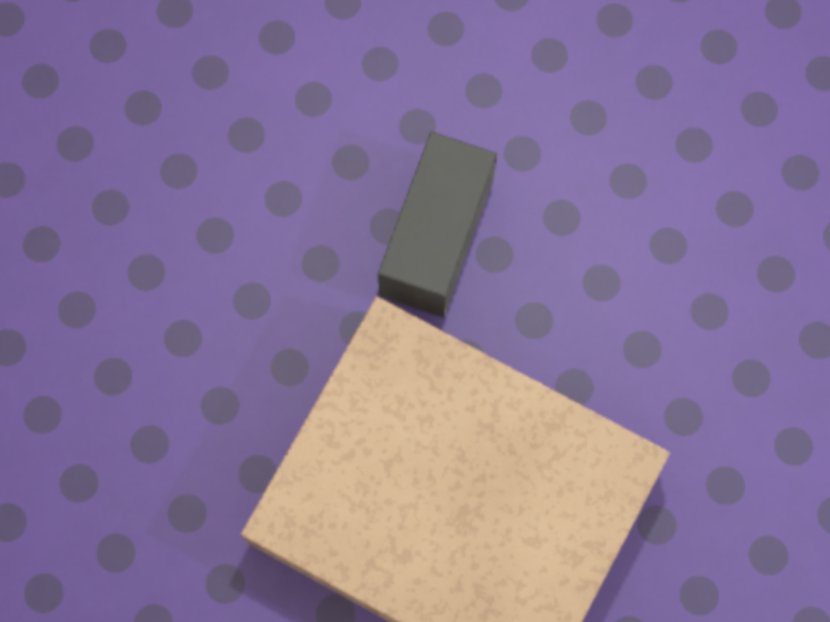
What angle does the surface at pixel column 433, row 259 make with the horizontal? 0 deg.
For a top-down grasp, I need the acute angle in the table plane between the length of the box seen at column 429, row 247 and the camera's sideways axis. 71 deg.
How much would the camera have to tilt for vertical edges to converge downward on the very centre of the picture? 15 deg.
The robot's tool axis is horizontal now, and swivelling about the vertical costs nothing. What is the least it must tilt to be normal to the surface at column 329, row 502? 90 deg.
